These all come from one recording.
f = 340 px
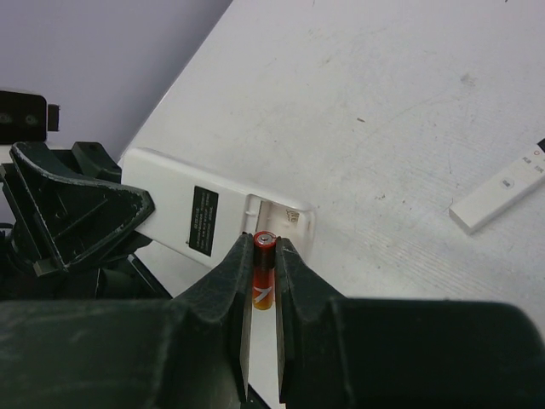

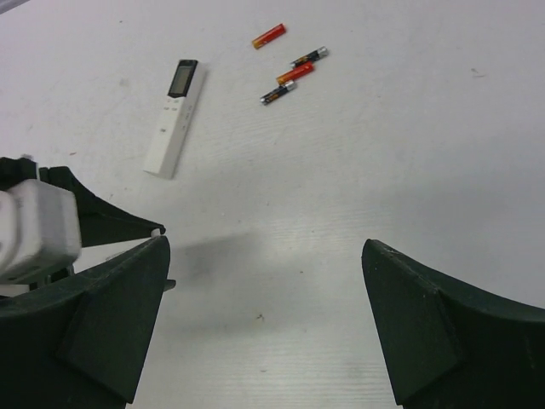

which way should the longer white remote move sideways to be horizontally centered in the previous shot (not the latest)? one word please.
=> left
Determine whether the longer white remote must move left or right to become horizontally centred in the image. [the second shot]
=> right
